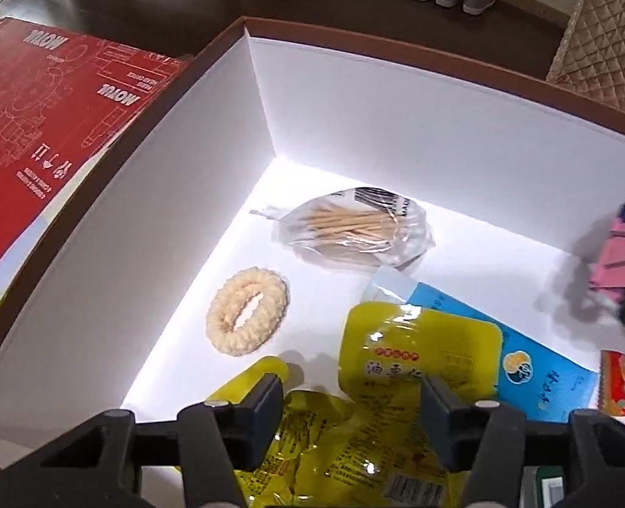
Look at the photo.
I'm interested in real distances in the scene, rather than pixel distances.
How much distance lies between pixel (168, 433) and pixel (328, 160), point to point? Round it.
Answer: 0.24 m
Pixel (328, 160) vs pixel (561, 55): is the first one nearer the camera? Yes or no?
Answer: Yes
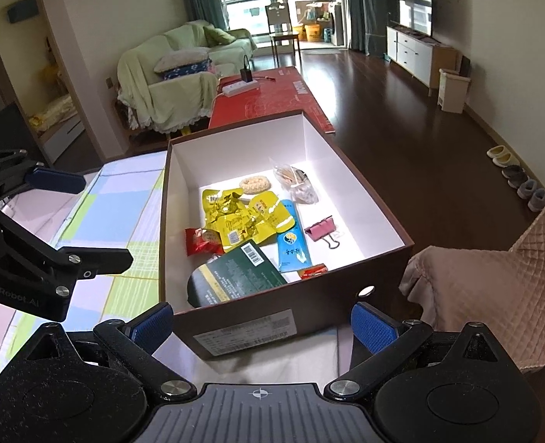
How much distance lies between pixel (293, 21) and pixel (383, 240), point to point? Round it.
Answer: 5.65 m
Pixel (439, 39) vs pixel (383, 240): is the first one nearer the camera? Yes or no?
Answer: No
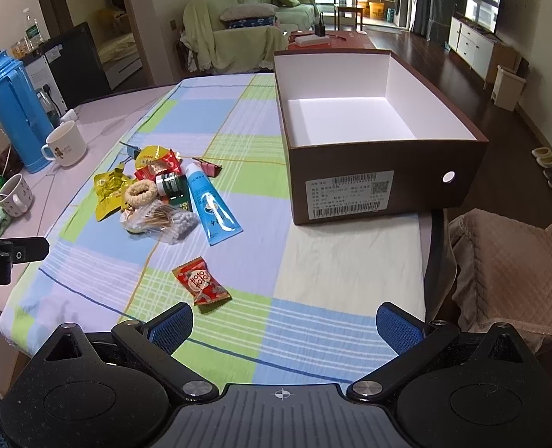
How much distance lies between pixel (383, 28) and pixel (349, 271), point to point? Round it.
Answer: 5.01 m
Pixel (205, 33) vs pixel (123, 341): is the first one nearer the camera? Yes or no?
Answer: No
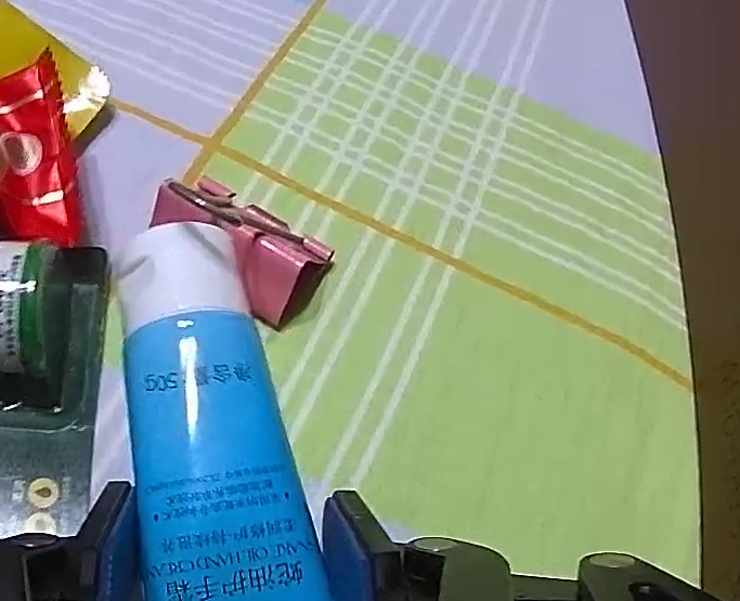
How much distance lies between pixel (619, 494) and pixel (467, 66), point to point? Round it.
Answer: 0.15 m
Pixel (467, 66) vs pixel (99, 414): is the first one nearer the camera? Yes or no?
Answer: No
